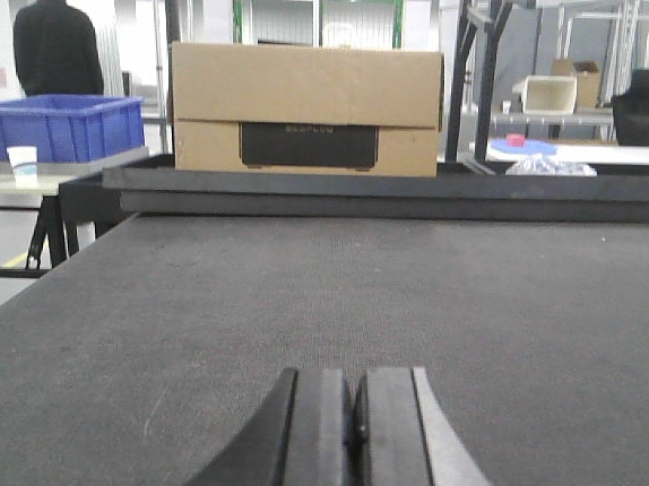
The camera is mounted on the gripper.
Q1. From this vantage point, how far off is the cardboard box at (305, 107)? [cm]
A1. Roughly 95.1 cm.

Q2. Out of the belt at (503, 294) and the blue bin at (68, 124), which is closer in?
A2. The belt is in front.

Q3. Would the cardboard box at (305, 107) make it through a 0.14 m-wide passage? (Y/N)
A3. N

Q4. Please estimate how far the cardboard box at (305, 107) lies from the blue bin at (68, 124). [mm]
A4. They're about 837 mm apart.

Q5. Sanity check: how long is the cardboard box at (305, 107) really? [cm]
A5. That's around 45.8 cm.

